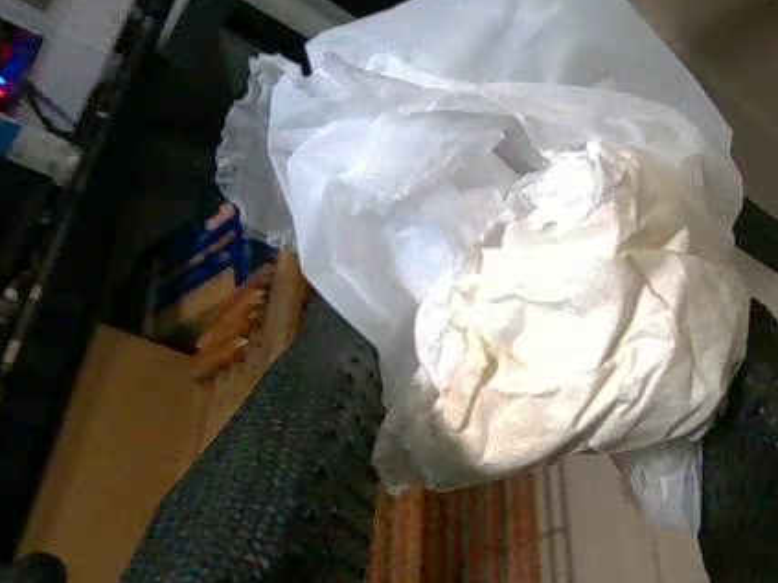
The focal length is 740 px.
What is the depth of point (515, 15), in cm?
9.8
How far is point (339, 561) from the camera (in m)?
0.064
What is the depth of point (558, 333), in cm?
7.0
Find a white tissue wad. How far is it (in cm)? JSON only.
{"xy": [497, 177], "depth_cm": 7.9}
